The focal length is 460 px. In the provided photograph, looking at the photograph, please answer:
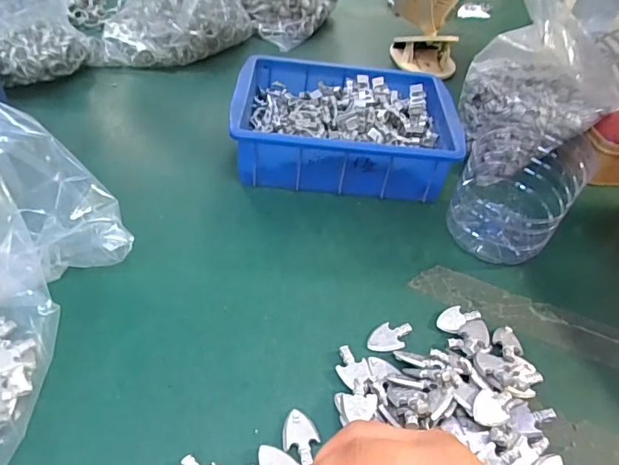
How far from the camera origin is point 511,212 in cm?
50.2

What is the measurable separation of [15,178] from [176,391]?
25.0 cm

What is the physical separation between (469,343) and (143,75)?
21.84 inches

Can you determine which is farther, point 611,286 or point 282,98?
point 282,98

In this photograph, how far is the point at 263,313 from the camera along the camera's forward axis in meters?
0.390

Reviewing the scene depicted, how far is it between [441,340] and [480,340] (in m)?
0.031

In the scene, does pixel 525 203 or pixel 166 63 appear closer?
pixel 525 203

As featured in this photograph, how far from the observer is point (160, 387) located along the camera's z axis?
33.5cm

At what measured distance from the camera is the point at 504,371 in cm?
34.5

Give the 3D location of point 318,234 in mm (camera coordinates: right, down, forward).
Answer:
(9, 2, 461)

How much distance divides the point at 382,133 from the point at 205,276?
23.9cm

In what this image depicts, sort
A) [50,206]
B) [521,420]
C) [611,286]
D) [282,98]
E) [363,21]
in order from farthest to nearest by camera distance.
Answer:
1. [363,21]
2. [282,98]
3. [611,286]
4. [50,206]
5. [521,420]

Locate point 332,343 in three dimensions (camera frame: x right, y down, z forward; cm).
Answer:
(1.9, 9.1, 37.5)

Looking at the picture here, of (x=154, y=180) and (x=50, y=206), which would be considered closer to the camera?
(x=50, y=206)

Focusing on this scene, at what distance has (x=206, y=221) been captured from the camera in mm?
460

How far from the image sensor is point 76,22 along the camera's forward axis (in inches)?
28.20

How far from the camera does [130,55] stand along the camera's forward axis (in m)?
0.651

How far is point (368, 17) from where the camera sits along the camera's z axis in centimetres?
87.3

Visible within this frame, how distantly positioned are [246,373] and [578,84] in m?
0.517

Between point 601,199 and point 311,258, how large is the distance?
363 millimetres

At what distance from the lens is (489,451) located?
0.303m

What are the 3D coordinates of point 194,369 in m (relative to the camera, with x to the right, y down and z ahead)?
(-0.088, 0.104, 0.348)

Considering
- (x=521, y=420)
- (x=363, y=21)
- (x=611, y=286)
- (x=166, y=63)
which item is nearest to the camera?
(x=521, y=420)
